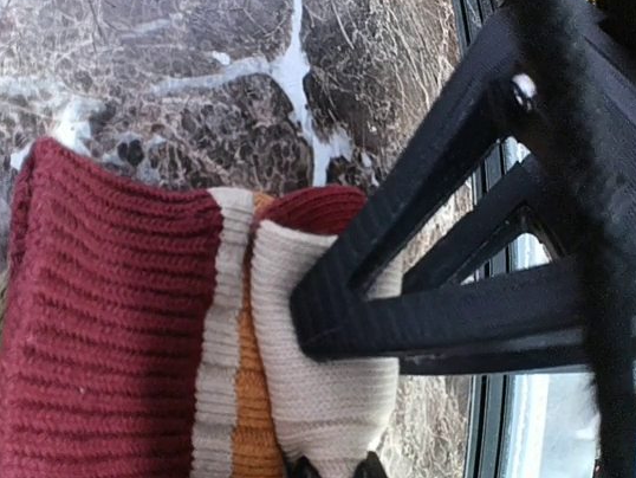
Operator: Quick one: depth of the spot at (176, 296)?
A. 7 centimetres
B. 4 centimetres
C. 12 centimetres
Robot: A
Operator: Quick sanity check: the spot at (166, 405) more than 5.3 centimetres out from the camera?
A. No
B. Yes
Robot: B
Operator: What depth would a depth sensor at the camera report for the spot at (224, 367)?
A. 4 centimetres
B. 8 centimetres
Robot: B
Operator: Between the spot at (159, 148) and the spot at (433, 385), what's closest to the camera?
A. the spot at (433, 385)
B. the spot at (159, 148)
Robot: B
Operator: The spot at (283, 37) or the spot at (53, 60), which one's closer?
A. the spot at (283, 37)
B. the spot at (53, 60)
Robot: B
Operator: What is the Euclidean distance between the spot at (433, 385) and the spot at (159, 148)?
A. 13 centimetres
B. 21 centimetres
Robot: A
